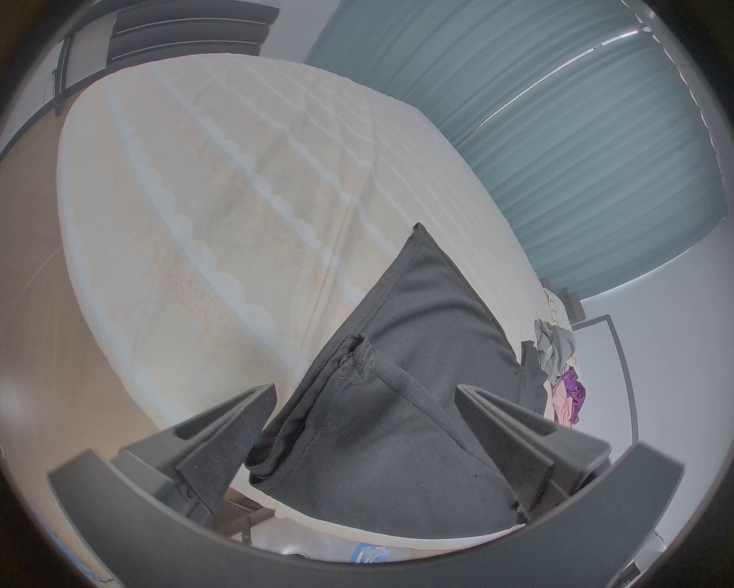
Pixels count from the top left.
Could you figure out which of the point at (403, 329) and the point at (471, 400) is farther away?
The point at (403, 329)

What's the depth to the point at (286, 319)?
0.128 meters

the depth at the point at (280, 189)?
0.158 meters

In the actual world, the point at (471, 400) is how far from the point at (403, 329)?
0.108 meters

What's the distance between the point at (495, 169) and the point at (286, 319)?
1.673 meters

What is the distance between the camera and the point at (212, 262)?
0.109 meters

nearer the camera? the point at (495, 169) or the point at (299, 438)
The point at (299, 438)

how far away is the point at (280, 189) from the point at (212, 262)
0.091 meters

